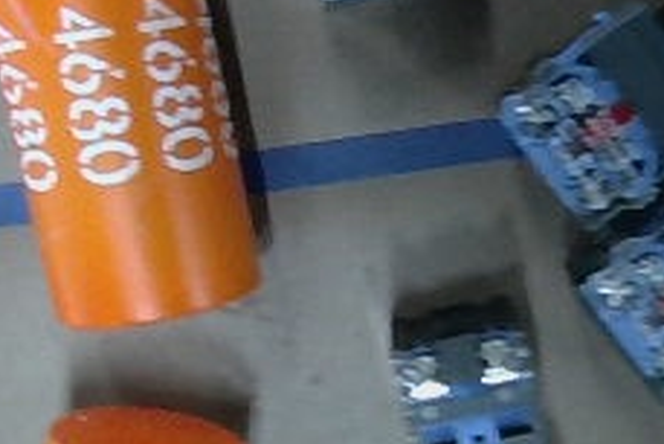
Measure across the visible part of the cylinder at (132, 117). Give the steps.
True size ~ 4.4 cm
Endpoints: (14, 144), (227, 97)
Apparent size = sqrt((227 - 14)**2 + (144 - 97)**2) = 218 px
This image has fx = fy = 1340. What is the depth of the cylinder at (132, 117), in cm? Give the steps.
Depth = focal length * true size / apparent size = 1340 * 4.4 / 218 = 27.0 cm
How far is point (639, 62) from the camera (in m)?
0.276
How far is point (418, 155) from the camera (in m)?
0.310
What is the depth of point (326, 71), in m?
0.306
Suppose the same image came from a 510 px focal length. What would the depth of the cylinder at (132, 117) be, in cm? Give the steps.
Depth = focal length * true size / apparent size = 510 * 4.4 / 218 = 10.3 cm
